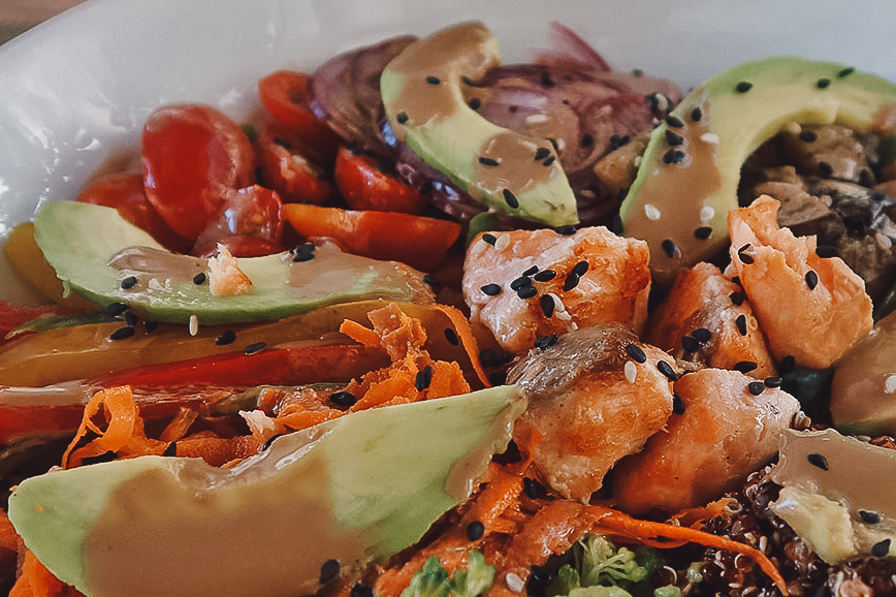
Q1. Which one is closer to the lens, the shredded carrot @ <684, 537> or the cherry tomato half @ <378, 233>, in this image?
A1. The shredded carrot.

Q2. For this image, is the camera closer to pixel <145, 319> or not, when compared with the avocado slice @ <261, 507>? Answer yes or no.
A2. No.

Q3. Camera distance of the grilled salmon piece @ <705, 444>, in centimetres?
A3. About 29cm.

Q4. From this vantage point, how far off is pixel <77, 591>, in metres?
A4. About 0.27m.

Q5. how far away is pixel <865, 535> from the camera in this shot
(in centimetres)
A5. About 27cm.

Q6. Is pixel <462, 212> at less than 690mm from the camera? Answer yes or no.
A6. Yes.

